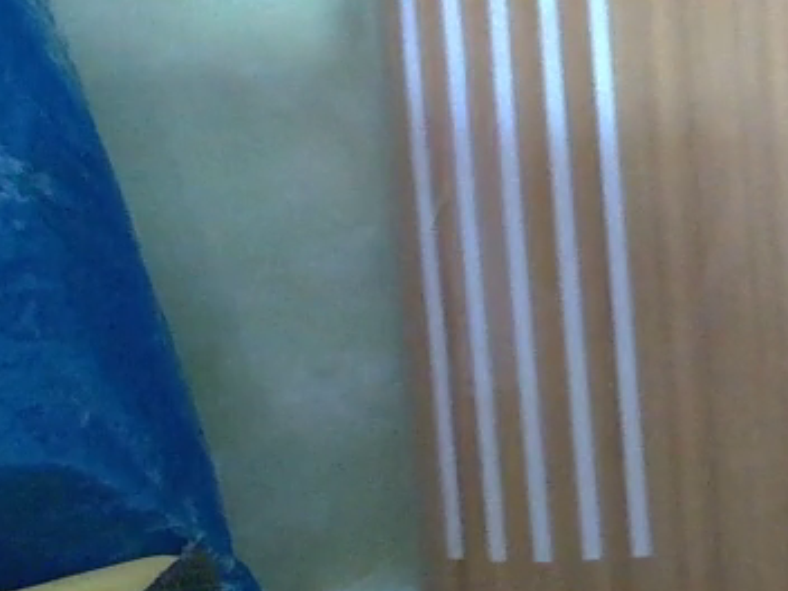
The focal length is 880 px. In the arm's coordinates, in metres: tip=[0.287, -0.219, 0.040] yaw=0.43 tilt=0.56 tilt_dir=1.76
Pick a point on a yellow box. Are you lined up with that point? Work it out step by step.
Yellow box: pixel (708, 186)
Going straight down, the gripper lands at: (531, 537)
Gap right in the image ≈ 0.019 m
Gap up in the image ≈ 0.041 m
Image right, in the arm's axes = (cos(yaw), sin(yaw)) = (cos(0.43), sin(0.43)) = (0.909, 0.417)
Image up, in the arm's axes = (-sin(yaw), cos(yaw)) = (-0.417, 0.909)
Move = gap right * image right + gap up * image up = 0.019 * (0.909, 0.417) + 0.041 * (-0.417, 0.909) = (0.000, 0.045) m
Goal = tip + move = (0.287, -0.219) + (0.000, 0.045) = (0.287, -0.174) m
Length of the move = sqrt(0.000^2 + 0.045^2) = 0.045 m
Lined up (within 0.02 m)? 0.045 >= 0.02, so no
